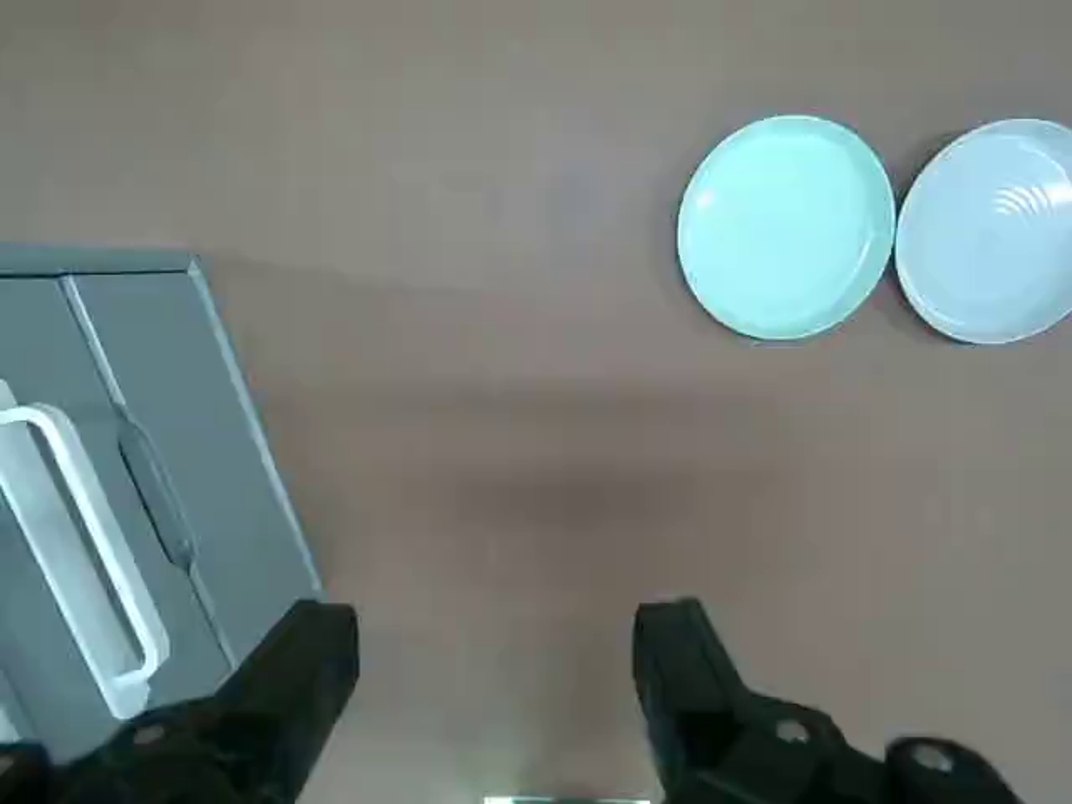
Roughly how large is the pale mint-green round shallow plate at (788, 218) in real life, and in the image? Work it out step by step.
Actual span: about 18.7 cm
Edges: (787, 116), (787, 339)
Span in pixels = 339 - 116 = 223 px
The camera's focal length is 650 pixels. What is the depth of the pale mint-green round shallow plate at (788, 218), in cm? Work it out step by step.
Distance = focal length * actual span / span in pixels = 650 * 18.7 / 223 = 54.5 cm
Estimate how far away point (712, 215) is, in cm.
55.9
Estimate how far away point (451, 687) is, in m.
0.659
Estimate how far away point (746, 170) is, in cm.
55.1
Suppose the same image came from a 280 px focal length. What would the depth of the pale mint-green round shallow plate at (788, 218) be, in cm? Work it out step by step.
Distance = focal length * actual span / span in pixels = 280 * 18.7 / 223 = 23.5 cm
